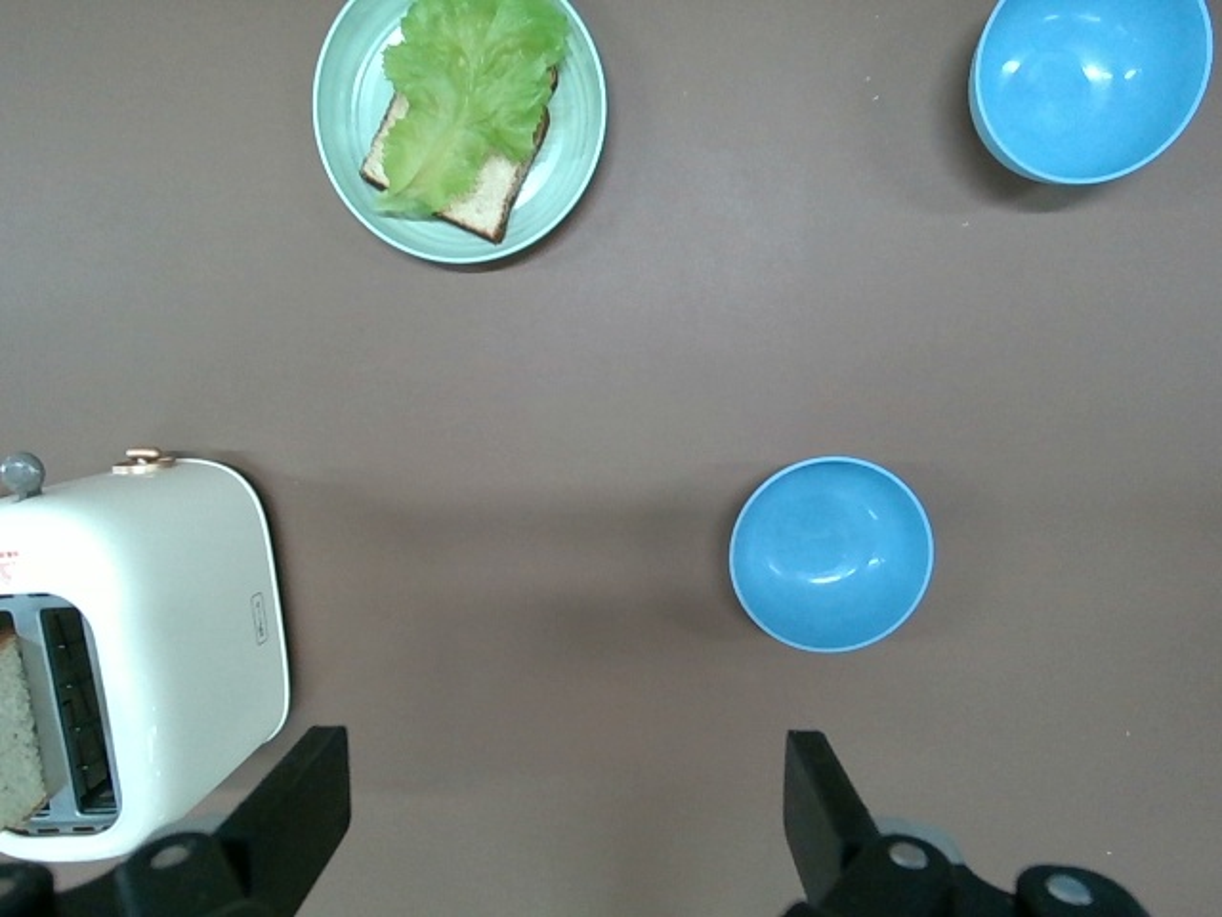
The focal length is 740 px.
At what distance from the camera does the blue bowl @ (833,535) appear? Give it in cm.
53.1 centimeters
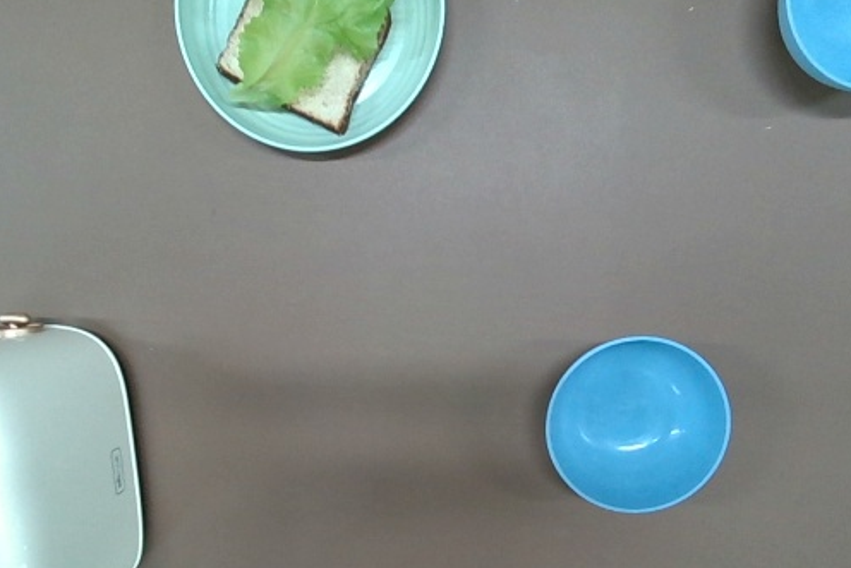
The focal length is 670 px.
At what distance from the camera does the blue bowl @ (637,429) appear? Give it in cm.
53.1 centimeters
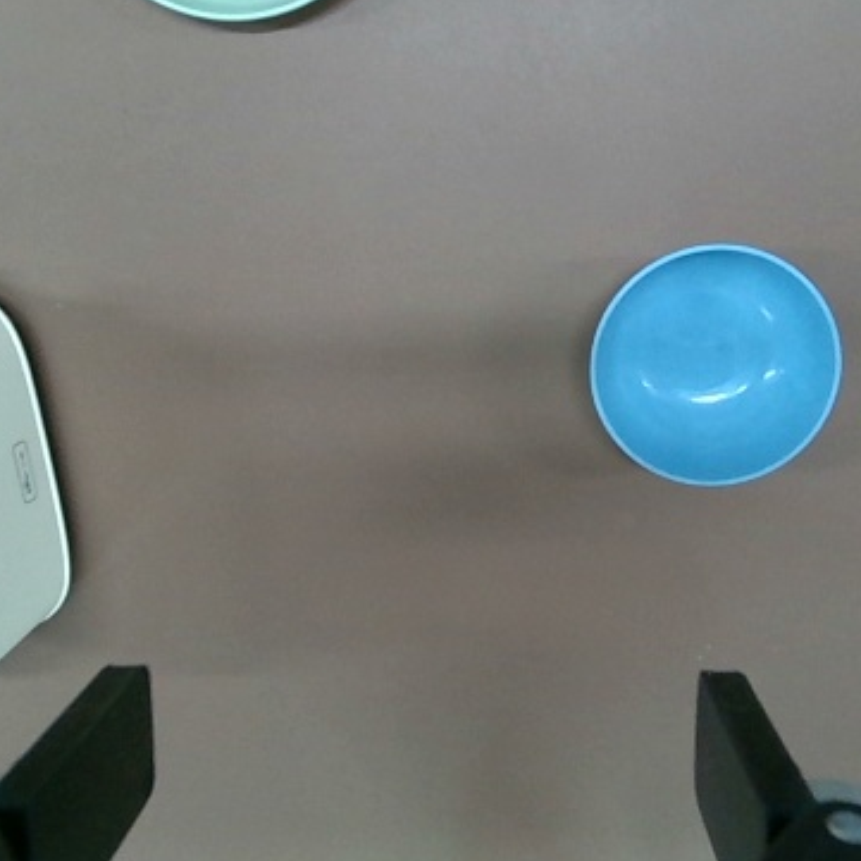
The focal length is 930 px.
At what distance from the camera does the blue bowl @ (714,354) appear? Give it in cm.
53.9 centimeters
